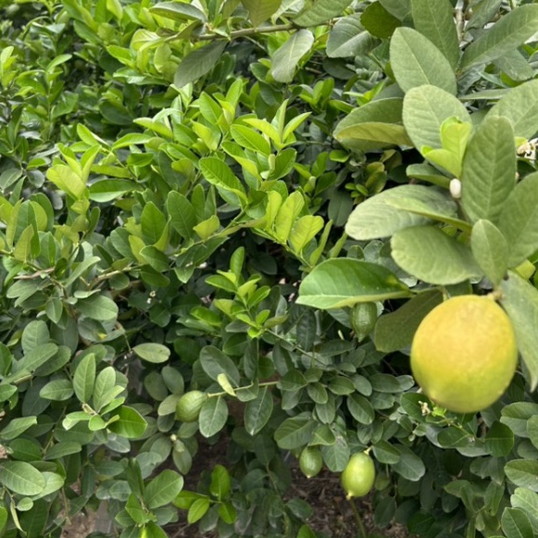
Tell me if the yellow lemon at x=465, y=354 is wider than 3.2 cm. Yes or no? Yes
